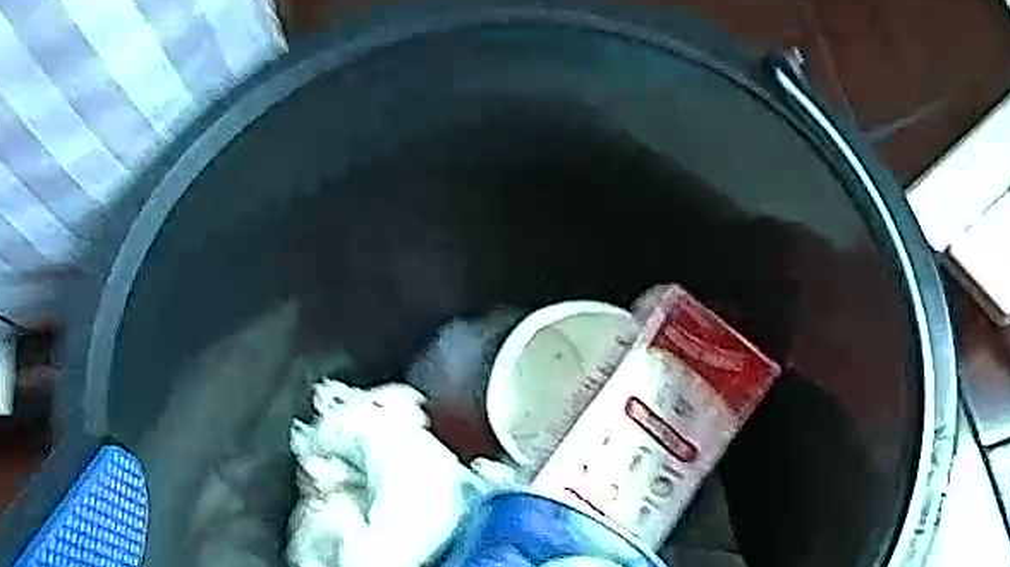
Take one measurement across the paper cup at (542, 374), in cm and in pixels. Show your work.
True span ≈ 6.1 cm
Endpoints: (498, 438), (593, 303)
Apparent span = sqrt((593 - 498)^2 + (438 - 303)^2) = 165 px
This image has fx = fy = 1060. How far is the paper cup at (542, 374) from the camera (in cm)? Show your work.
Depth = focal length * true span / apparent span = 1060 * 6.1 / 165 = 39.2 cm
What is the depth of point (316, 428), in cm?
41.0
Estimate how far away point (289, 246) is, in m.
0.363
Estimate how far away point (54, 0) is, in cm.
21.9
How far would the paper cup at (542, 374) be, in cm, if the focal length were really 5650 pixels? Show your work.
Depth = focal length * true span / apparent span = 5650 * 6.1 / 165 = 208.9 cm
